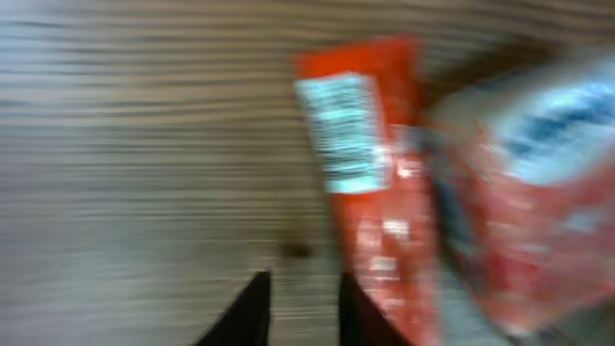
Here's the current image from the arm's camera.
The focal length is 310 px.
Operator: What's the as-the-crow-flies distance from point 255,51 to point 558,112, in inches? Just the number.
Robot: 3.1
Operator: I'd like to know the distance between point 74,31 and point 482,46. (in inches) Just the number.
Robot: 4.5
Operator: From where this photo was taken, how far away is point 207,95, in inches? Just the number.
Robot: 3.5
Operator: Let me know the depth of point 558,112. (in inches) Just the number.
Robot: 3.0
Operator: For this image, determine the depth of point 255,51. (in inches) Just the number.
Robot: 3.4
